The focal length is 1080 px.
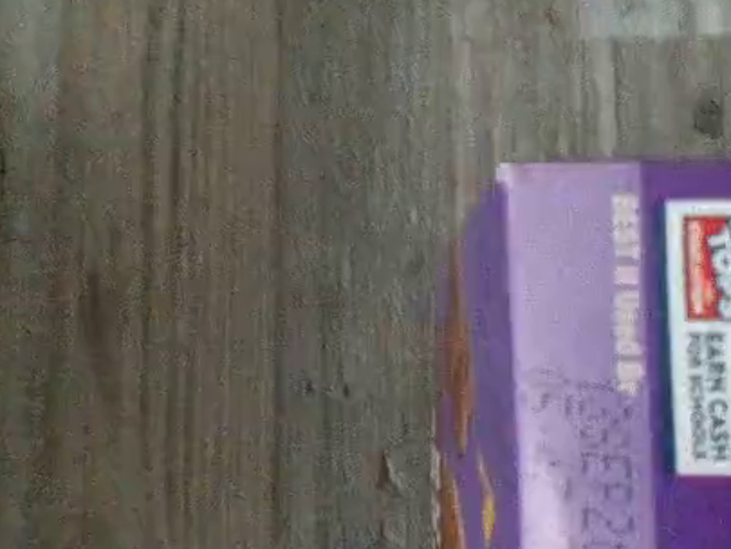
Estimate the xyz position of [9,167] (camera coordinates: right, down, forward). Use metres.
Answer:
(-0.165, -0.050, 0.513)

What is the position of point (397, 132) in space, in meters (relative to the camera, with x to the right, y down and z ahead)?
(0.015, -0.065, 0.499)

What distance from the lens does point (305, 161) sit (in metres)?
0.50

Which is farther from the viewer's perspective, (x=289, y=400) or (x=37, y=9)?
(x=37, y=9)

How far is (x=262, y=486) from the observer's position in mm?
484

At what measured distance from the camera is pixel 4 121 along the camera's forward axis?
1.691ft

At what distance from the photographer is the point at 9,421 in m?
0.50

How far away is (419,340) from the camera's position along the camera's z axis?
0.49 m

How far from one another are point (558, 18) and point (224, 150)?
166mm

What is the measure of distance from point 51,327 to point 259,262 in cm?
9.9

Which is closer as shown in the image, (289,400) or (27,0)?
(289,400)

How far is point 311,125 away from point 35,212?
0.439ft

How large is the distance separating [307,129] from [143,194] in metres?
0.08

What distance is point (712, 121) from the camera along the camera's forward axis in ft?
1.60

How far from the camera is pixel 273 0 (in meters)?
0.51

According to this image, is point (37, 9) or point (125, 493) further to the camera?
point (37, 9)

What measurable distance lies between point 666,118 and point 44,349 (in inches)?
11.86

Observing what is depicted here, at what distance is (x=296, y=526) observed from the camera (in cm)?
48.1

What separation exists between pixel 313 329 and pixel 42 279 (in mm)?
127

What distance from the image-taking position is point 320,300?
1.615ft

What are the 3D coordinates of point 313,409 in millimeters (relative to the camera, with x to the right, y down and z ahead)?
(-23, 60, 486)
